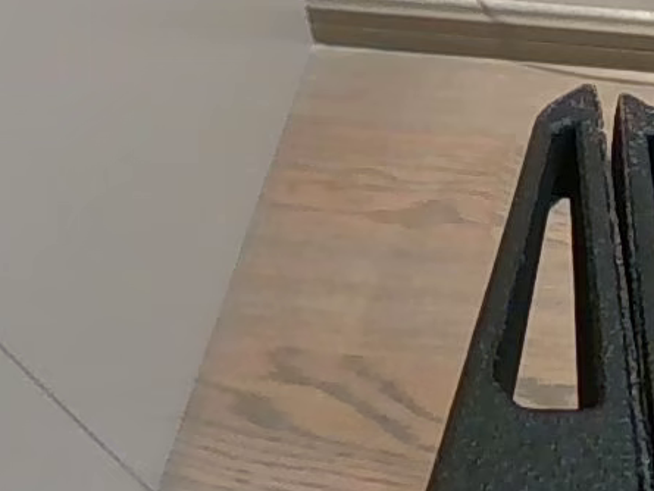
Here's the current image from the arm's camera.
Comparing how far the wooden floor at column 409, row 272 and the spot at pixel column 37, row 397 are from the camera, the farther is the wooden floor at column 409, row 272.
Comparing how far the spot at pixel column 19, row 449 and the spot at pixel column 479, row 85 are from the camera, the farther is the spot at pixel column 479, row 85.
Comparing how far the spot at pixel column 6, row 188 and the spot at pixel column 335, row 334 are from the camera, the farther is the spot at pixel column 335, row 334.
The spot at pixel column 184, row 434 sits 92.2 cm from the camera.
From the lens, the spot at pixel column 482, row 200 is about 99.3 cm away.
The estimated distance from the spot at pixel column 6, row 188 to the spot at pixel column 37, row 397 is 15.4 cm.
The estimated distance from the spot at pixel column 335, row 334 to the wooden floor at column 409, row 272 is 9.3 cm.
